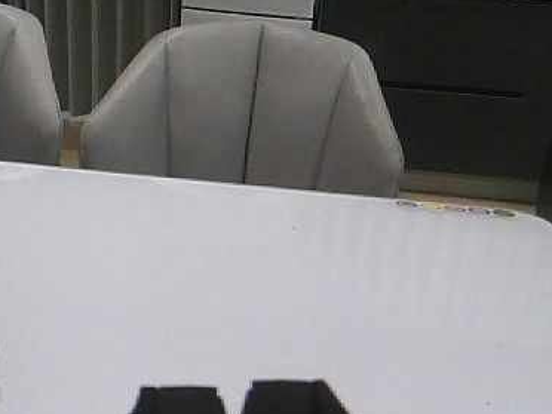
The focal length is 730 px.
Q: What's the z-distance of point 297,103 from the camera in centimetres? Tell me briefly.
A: 115.2 centimetres from the camera.
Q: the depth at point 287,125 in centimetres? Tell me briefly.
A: 115.7 centimetres.
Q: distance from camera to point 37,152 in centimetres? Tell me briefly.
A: Roughly 106.9 centimetres from the viewpoint.
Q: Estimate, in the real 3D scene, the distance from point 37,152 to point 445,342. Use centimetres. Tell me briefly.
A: approx 72.2 centimetres
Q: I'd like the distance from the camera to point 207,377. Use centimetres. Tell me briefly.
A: Approximately 48.1 centimetres.
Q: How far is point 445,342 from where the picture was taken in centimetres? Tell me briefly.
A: Close to 56.6 centimetres.
